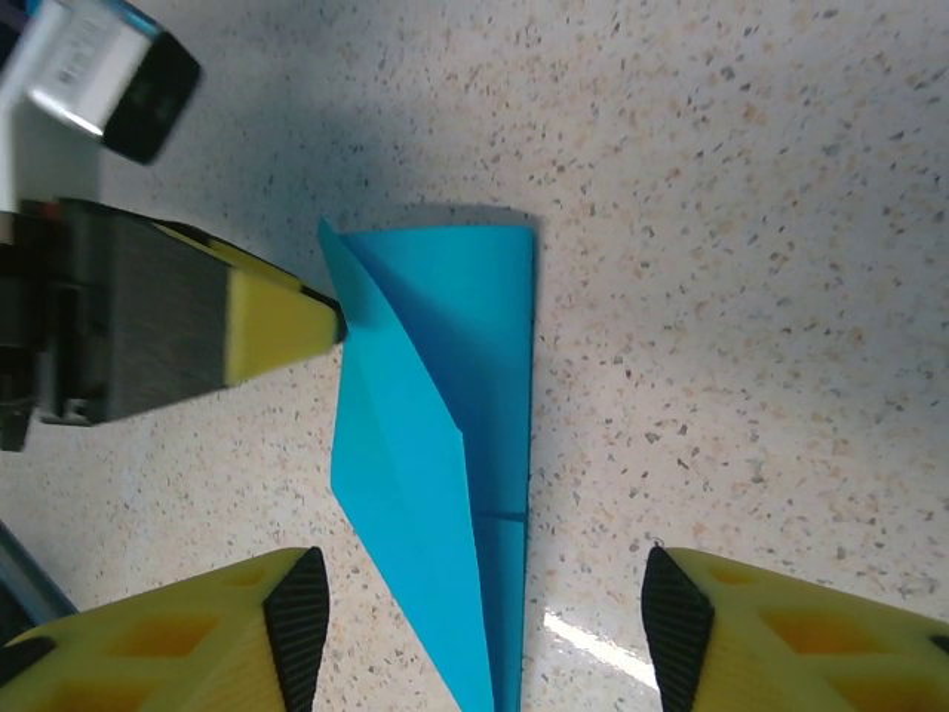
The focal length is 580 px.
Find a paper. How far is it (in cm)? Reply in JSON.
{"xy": [447, 447], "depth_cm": 19.0}
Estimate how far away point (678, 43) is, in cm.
18.5
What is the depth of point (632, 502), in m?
0.18
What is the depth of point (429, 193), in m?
0.24
